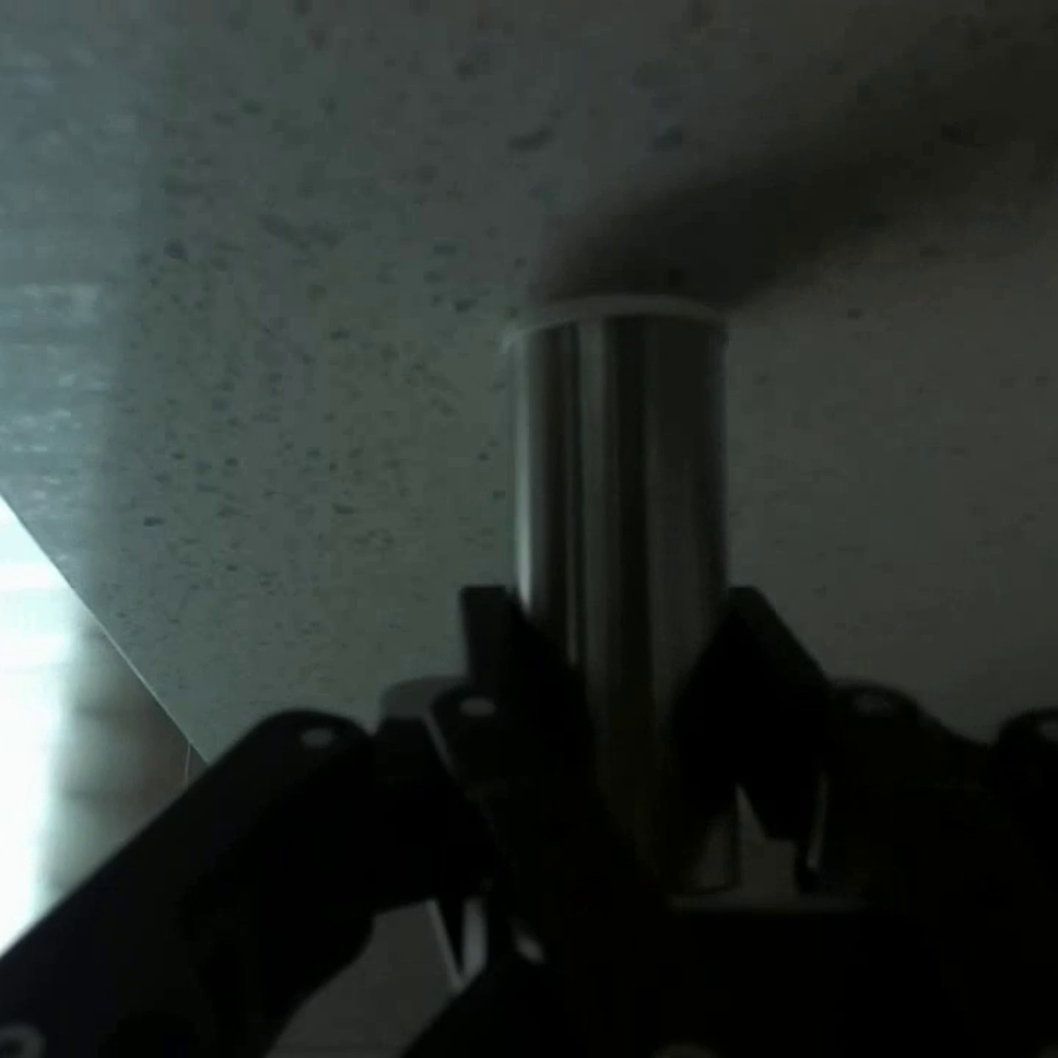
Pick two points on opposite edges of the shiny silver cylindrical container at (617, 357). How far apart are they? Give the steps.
Physical size ≈ 3.0 cm
Opposite edges: (516, 583), (726, 580)
Apparent size = √((726 − 516)² + (583 − 580)²) = 210 px
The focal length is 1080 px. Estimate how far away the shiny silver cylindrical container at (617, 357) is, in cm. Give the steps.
Depth = focal length × physical size ÷ apparent size = 1080 × 3.0 ÷ 210 = 15.4 cm
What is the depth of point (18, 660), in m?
0.708
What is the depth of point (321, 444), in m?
0.203
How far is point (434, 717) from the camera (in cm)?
12.6
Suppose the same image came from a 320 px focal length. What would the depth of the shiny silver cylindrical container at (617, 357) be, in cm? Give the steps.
Depth = focal length × physical size ÷ apparent size = 320 × 3.0 ÷ 210 = 4.6 cm
